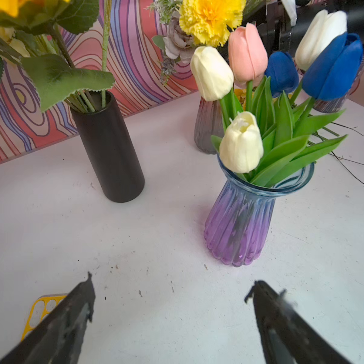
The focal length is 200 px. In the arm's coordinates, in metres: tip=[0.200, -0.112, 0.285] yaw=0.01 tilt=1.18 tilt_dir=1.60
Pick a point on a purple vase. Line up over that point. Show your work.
Purple vase: at (236, 226)
Spot straight below the gripper: (178, 344)
Offset right in the image ≈ 0.087 m
Offset up in the image ≈ 0.114 m
Image right, in the arm's axes = (cos(yaw), sin(yaw)) = (cos(0.01), sin(0.01)) = (1.000, 0.010)
Image up, in the arm's axes = (-sin(yaw), cos(yaw)) = (-0.010, 1.000)
Move = offset right × image right + offset up × image up = 0.087 × (1.000, 0.010) + 0.114 × (-0.010, 1.000) = (0.086, 0.115) m
Goal = tip + move = (0.200, -0.112) + (0.086, 0.115) = (0.286, 0.003) m
Distance to move = √(0.086² + 0.115²) = 0.144 m
Lined up to begin with (within 0.02 m)? 0.144 ≥ 0.02, so no
